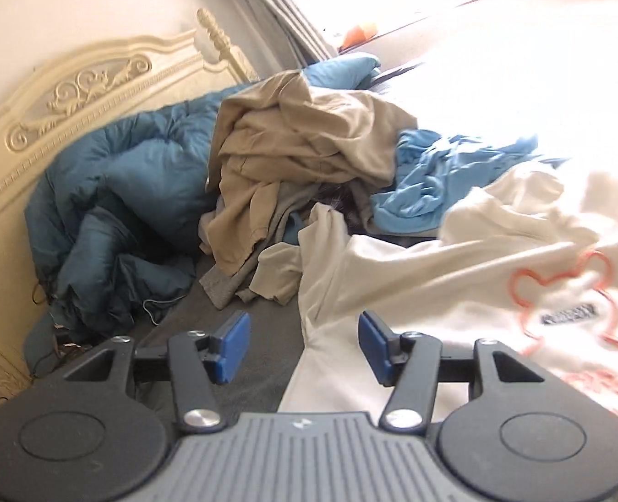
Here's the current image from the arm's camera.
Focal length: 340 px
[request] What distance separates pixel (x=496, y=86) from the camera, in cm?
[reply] 65.9 centimetres.
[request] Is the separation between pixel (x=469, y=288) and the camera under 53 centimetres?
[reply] Yes.
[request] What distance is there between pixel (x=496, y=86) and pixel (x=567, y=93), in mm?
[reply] Looks like 216 millimetres.
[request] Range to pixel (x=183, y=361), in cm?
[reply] I'd say 7.9 centimetres.
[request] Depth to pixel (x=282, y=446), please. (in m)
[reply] Approximately 0.049 metres.
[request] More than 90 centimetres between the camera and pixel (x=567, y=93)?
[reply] No.
